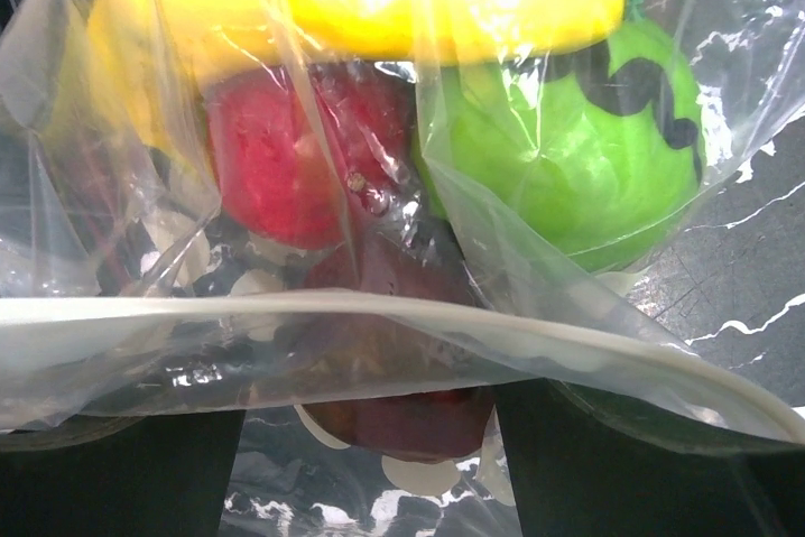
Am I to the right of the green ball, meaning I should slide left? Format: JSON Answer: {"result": false}
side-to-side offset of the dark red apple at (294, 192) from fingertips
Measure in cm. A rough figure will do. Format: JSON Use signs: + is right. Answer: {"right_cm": -2}
